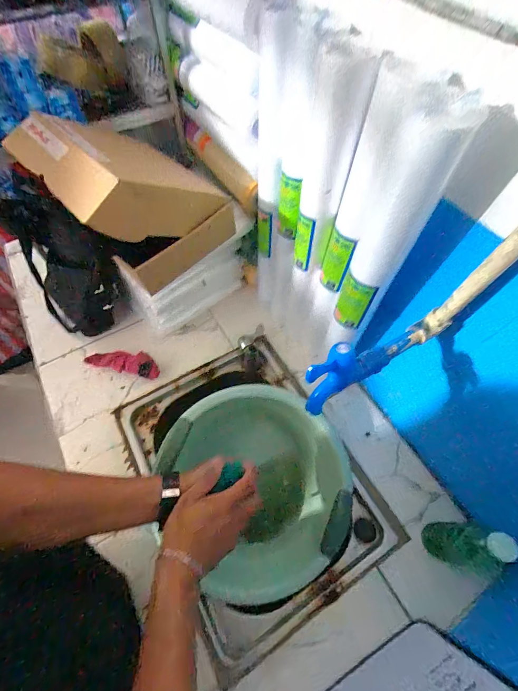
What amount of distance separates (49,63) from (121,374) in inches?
28.69

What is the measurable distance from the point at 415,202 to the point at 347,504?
533mm

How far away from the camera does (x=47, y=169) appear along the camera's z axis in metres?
0.486

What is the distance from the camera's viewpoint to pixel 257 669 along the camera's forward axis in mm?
449

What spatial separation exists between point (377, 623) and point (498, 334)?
0.462 m

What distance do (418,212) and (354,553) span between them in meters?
0.548

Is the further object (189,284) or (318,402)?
(189,284)

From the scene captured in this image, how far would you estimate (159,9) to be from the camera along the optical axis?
19.30 inches

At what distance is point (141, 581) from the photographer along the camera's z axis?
49.2cm

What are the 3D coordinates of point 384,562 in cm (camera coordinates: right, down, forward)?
(21.3, 36.9, 51.6)

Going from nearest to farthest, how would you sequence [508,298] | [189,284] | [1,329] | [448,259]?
1. [508,298]
2. [448,259]
3. [189,284]
4. [1,329]

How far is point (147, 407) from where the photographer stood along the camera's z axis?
2.149 ft

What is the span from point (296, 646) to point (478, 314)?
0.548m

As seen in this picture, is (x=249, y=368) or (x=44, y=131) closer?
(x=44, y=131)

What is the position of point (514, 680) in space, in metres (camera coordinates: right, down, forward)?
(0.272, 0.357, 0.324)

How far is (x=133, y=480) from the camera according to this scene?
0.413 metres

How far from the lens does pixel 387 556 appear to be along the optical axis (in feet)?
1.709

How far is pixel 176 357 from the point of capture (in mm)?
703

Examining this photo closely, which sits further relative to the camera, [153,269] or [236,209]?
[236,209]

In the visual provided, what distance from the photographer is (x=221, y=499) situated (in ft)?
1.306

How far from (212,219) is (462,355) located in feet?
1.414

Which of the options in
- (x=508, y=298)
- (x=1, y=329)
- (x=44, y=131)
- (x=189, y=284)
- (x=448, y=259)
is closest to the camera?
(x=508, y=298)

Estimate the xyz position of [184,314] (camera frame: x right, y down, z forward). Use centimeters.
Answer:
(-17.2, -7.3, 70.4)
